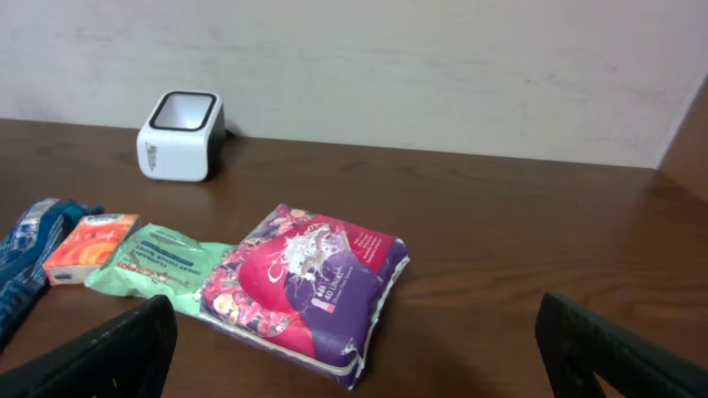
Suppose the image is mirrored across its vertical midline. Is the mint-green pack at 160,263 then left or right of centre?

right

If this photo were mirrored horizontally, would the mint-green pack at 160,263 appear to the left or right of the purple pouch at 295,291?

right

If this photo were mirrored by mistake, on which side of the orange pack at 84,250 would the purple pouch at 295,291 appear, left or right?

left

